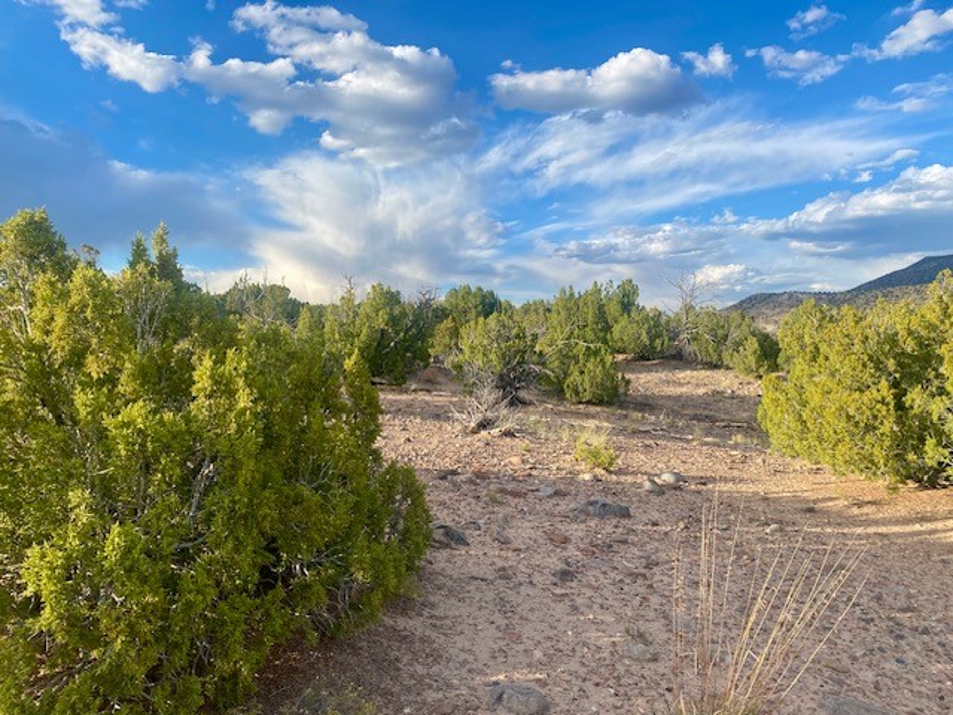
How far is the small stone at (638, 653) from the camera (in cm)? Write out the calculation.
Endpoints: (623, 648), (657, 656)
True span ~ 27.8 cm
Apparent span = sqrt((657 - 623)**2 + (656 - 648)**2) = 35 px
Focal length ~ 620 px
Distance = focal length * true span / apparent span = 620 * 27.8 / 35 = 492.5 cm
